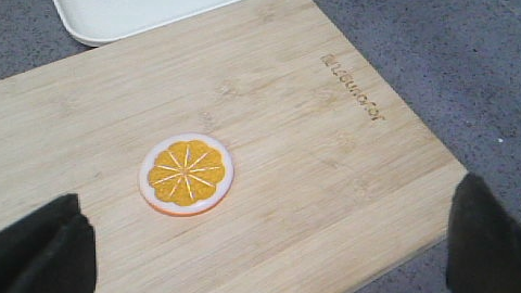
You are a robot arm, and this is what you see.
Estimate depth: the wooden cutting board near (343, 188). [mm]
Close to 327 millimetres.
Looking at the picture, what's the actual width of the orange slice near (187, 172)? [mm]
Approximately 56 millimetres.
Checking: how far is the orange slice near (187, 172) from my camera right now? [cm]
33 centimetres, roughly.
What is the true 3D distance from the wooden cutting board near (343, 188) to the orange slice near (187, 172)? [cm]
It comes to 10 centimetres.
